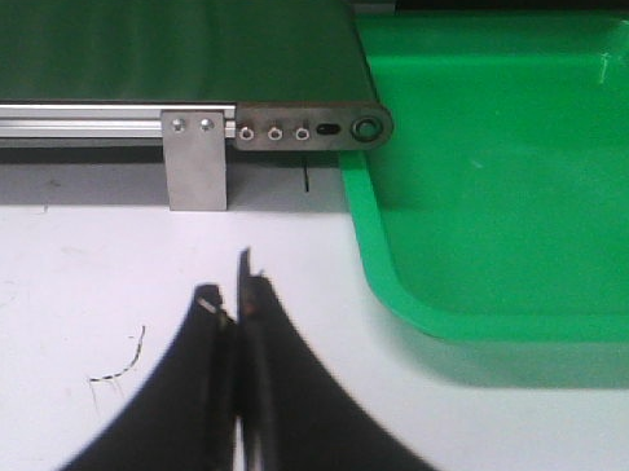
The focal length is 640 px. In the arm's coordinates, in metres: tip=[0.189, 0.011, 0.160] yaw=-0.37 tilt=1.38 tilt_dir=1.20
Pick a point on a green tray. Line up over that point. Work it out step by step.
Green tray: at (511, 185)
Spot straight below the gripper: below the picture
Offset right in the picture: about 0.160 m
Offset up in the picture: about 0.231 m
Picture right, in the arm's axes = (cos(yaw), sin(yaw)) = (cos(-0.37), sin(-0.37)) = (0.932, -0.362)
Picture up, in the arm's axes = (-sin(yaw), cos(yaw)) = (0.362, 0.932)
Move = offset right * picture right + offset up * picture up = 0.160 * (0.932, -0.362) + 0.231 * (0.362, 0.932) = (0.233, 0.157) m
Goal = tip + move = (0.189, 0.011) + (0.233, 0.157) = (0.422, 0.168) m
Distance to move = sqrt(0.233^2 + 0.157^2) = 0.281 m
Lined up before the move (within 0.02 m)? 0.281 >= 0.02, so no
